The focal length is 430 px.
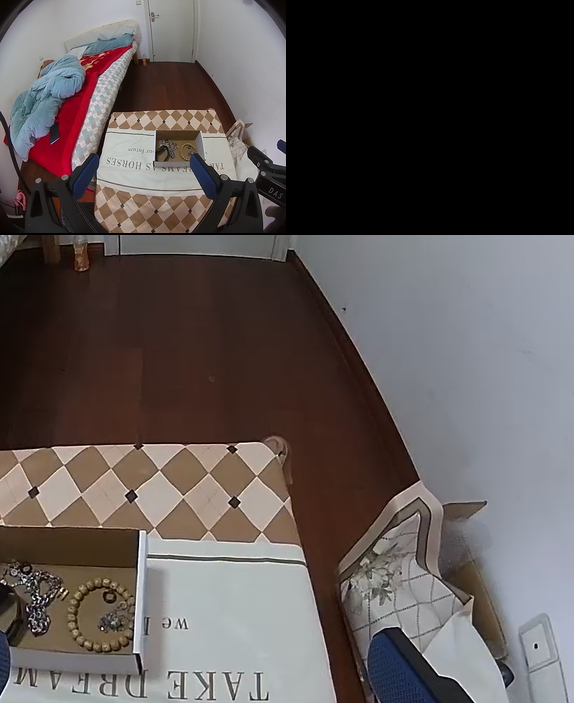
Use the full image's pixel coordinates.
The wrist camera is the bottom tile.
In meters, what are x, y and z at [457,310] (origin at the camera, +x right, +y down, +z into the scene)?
(0.434, -0.386, 0.959)

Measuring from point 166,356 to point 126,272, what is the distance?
751 mm

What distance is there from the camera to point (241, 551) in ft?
1.52

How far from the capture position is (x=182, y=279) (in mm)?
1808

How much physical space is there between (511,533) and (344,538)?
0.43m

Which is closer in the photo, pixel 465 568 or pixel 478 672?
pixel 478 672

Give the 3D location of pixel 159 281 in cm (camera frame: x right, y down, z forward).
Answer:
(-53.2, -86.0, 176.3)

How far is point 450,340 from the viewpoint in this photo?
1.00 meters

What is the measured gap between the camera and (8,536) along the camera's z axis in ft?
1.15

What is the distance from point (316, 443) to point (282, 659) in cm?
91.9

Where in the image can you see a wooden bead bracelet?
[92, 612]

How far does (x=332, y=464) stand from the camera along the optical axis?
1.23 m

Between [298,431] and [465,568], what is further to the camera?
[298,431]

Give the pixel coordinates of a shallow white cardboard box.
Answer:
(146, 591)

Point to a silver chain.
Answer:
[37,591]

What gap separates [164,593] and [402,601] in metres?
0.50

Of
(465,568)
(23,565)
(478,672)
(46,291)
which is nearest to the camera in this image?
(23,565)

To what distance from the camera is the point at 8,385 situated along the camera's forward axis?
1.15 meters

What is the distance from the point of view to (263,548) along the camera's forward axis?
1.557ft

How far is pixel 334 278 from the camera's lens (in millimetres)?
1657
